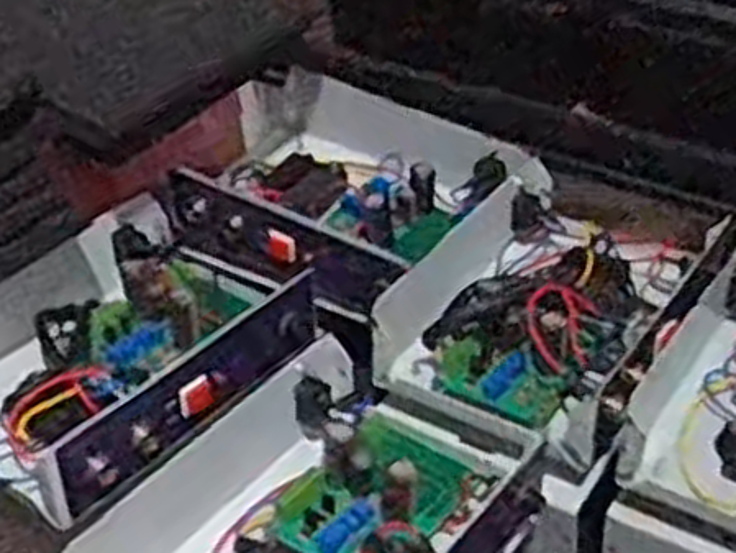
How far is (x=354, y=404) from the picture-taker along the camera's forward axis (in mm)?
687

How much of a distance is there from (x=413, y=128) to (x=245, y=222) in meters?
0.15

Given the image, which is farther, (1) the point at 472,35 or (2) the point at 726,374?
(1) the point at 472,35

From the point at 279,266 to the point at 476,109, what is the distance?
0.820 feet

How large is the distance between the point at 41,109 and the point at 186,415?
19.4 cm

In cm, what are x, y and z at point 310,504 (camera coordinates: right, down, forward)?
(-2.9, 11.7, 61.8)

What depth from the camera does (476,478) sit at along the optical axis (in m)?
0.64

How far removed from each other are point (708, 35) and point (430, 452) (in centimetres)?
34.7

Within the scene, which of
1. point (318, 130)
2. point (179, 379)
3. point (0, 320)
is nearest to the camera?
point (179, 379)

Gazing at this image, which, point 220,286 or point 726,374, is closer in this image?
point 726,374

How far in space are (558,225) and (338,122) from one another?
0.20 metres

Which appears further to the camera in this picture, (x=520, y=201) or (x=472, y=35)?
(x=472, y=35)

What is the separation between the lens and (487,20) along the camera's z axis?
906 millimetres

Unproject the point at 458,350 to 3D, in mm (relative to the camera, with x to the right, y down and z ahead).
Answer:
(53, 43, 696)

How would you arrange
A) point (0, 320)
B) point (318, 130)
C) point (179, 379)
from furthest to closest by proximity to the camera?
point (318, 130) → point (0, 320) → point (179, 379)

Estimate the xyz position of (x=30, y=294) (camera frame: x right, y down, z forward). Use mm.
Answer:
(-207, 11, 771)

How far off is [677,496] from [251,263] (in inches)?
12.91

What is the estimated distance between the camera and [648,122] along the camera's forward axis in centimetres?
84.7

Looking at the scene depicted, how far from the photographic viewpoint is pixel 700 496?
2.041ft

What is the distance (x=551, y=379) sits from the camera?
0.68 metres

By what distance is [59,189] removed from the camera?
0.72 meters

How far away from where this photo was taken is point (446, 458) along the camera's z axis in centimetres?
66.5

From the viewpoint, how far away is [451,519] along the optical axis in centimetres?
62.8
